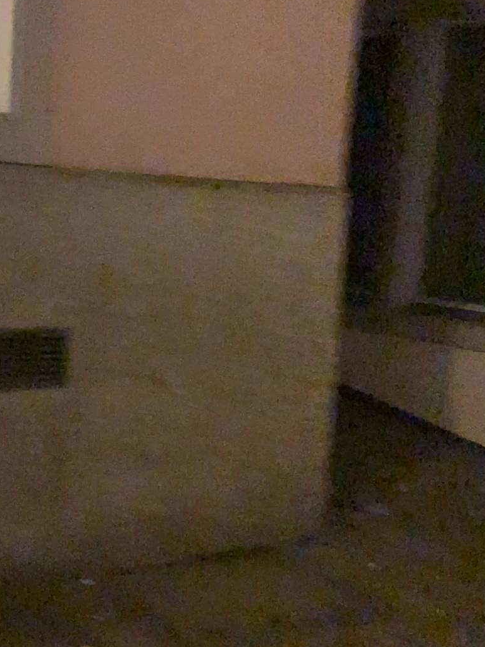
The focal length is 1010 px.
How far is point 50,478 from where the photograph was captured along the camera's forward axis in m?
3.32

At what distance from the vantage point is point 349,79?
3.86 metres

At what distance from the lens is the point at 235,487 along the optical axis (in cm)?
377

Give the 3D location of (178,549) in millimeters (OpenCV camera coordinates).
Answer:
(-232, 818, 3654)

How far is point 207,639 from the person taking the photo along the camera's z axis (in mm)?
3140

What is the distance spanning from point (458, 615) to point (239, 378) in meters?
1.12

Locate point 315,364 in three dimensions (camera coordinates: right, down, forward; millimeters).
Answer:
(283, 157, 3927)

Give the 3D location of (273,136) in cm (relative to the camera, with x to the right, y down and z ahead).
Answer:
(11, -68, 370)

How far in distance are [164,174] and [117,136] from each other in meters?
0.22

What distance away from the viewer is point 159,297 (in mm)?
3482

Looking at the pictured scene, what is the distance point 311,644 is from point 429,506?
5.06 ft

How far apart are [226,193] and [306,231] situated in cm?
39

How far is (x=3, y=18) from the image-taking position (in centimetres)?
324

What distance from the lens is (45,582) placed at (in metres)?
3.32

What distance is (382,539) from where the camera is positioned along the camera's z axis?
417cm

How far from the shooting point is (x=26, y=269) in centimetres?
319
